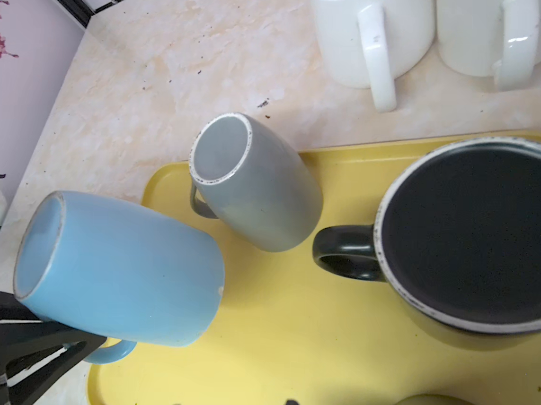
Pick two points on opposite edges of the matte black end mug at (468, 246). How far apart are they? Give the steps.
Actual span ≈ 8.0 cm
Endpoints: (436, 319), (518, 138)
Span in pixels = √((518 - 436)² + (319 - 138)²) = 199 px
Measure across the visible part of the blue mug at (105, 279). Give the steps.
Actual span ≈ 11.7 cm
Endpoints: (20, 246), (211, 321)
Span in pixels = √((211 - 20)² + (321 - 246)²) = 205 px
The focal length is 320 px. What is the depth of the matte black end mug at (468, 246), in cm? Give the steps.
Depth = focal length × actual span / span in pixels = 320 × 8.0 / 199 = 12.9 cm
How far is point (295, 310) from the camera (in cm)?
26.3
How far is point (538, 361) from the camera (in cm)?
17.9
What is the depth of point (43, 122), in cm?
68.6
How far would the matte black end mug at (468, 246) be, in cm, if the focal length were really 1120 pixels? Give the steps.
Depth = focal length × actual span / span in pixels = 1120 × 8.0 / 199 = 45.0 cm
